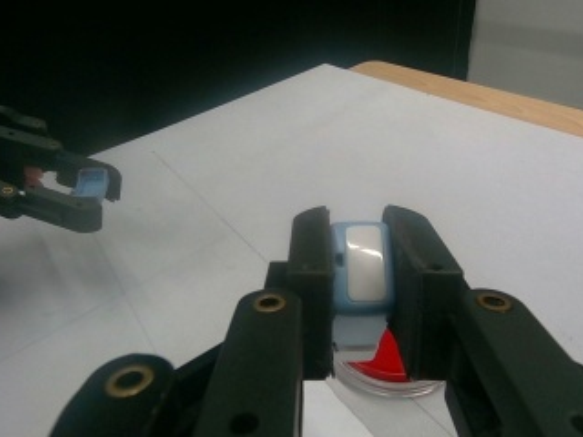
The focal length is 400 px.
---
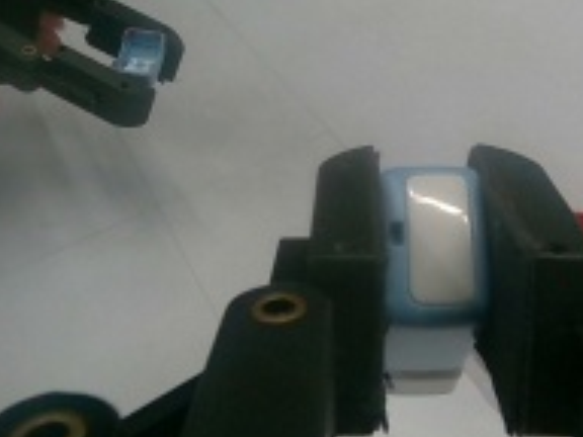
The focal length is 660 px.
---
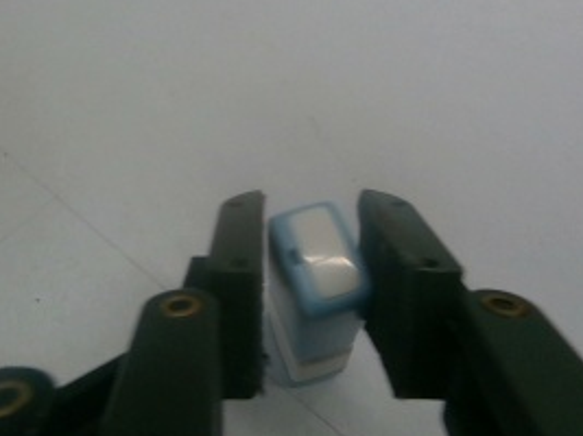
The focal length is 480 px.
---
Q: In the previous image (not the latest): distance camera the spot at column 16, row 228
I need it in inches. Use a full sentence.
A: Relative to the camera, the spot at column 16, row 228 sits at a depth of 12.7 in.
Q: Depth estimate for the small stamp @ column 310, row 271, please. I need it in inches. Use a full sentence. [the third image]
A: The range from the camera to the small stamp @ column 310, row 271 is 3.5 in.
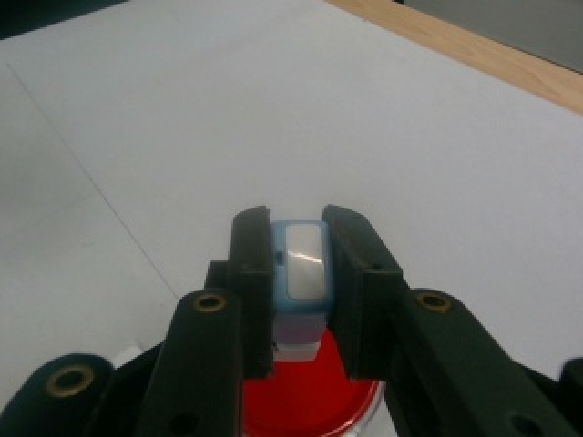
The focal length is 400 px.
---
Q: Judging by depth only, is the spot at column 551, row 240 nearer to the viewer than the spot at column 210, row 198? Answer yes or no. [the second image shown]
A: yes
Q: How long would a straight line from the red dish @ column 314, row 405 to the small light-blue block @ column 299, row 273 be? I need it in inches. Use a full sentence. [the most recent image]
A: The distance of the red dish @ column 314, row 405 from the small light-blue block @ column 299, row 273 is about 3.4 in.
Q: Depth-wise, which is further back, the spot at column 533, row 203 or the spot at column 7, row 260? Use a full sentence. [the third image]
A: In terms of distance to the camera, between the spot at column 533, row 203 and the spot at column 7, row 260 the larger belongs to the spot at column 533, row 203.
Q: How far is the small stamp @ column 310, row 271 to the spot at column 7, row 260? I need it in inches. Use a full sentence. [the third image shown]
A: The small stamp @ column 310, row 271 and the spot at column 7, row 260 sit about 4.2 in from each other.
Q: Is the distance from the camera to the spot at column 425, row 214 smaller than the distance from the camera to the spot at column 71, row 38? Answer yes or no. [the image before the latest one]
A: yes
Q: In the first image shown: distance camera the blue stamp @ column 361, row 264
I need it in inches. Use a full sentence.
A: The blue stamp @ column 361, row 264 appears at a camera distance of 3.5 in.
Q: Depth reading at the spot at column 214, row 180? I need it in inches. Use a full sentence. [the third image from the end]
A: The z-distance from the camera to the spot at column 214, row 180 is 12.8 in.
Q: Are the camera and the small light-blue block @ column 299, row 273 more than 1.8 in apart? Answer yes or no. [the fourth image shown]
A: yes
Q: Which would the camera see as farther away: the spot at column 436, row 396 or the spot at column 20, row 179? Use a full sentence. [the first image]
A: Of the spot at column 436, row 396 and the spot at column 20, row 179, the camera is farther from the spot at column 20, row 179.
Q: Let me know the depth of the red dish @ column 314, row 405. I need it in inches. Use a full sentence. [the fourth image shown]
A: The estimated depth of the red dish @ column 314, row 405 from the camera is 6.0 in.
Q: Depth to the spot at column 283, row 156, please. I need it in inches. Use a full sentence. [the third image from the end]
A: The spot at column 283, row 156 appears at a camera distance of 12.9 in.
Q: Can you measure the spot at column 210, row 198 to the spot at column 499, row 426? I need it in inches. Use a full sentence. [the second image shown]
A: Measured point to point, the spot at column 210, row 198 and the spot at column 499, row 426 are 6.5 in apart.
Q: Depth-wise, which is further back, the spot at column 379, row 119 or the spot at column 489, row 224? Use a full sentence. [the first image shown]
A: Depth comparison of the spot at column 379, row 119 and the spot at column 489, row 224: the farther is the spot at column 379, row 119.
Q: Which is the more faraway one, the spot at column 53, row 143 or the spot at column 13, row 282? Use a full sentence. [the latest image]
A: Between the spot at column 53, row 143 and the spot at column 13, row 282, the object deeper in the scene is the spot at column 53, row 143.
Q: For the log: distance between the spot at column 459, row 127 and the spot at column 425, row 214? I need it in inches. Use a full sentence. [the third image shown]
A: The direct distance between the spot at column 459, row 127 and the spot at column 425, row 214 works out to 1.8 in.
